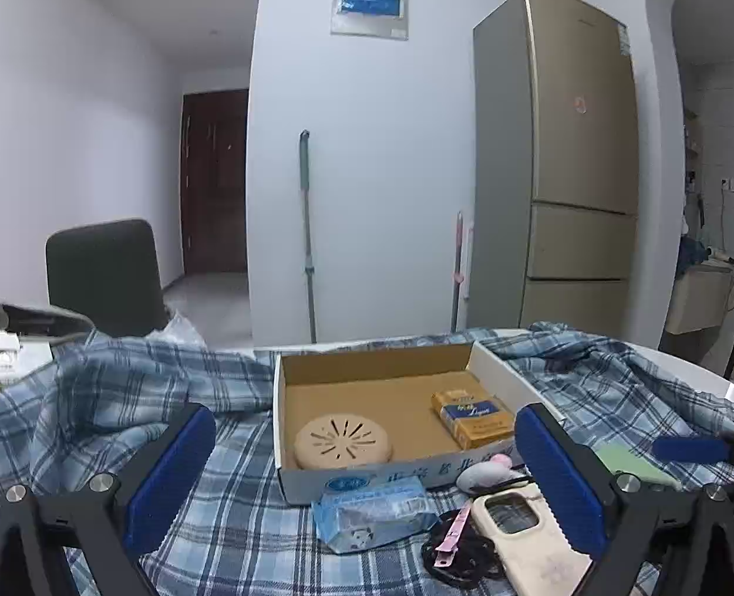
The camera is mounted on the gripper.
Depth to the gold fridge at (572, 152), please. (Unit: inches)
Maybe 38.1 in.

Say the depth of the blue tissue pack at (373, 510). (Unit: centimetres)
About 20.1 cm from the camera.

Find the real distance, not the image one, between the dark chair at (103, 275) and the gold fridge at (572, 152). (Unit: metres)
Estimated: 1.464 m.

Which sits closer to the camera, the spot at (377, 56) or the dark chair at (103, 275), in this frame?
Pretty sure it's the dark chair at (103, 275).

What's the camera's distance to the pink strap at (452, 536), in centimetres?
The pink strap at (452, 536) sits about 18.2 cm away.

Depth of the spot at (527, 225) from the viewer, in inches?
Close to 42.2 in.

